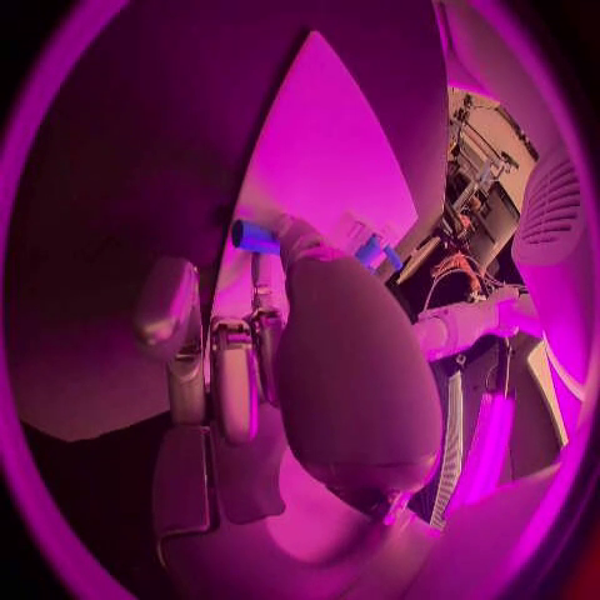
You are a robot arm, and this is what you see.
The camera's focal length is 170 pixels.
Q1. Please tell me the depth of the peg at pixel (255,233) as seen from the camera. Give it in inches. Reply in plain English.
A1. The camera sees the peg at pixel (255,233) at a depth of 3.8 in.

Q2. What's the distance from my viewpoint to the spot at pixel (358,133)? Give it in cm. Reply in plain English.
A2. The z-distance from the camera to the spot at pixel (358,133) is 9.3 cm.

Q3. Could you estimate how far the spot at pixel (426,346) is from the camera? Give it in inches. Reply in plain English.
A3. The spot at pixel (426,346) has a depth from the camera of 13.2 in.

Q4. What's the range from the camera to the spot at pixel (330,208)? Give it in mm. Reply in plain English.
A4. Along the camera's viewing axis, the spot at pixel (330,208) is 137 mm out.

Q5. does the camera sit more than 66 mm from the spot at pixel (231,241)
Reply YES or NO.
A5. YES.

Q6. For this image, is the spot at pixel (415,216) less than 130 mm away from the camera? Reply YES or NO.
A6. NO.

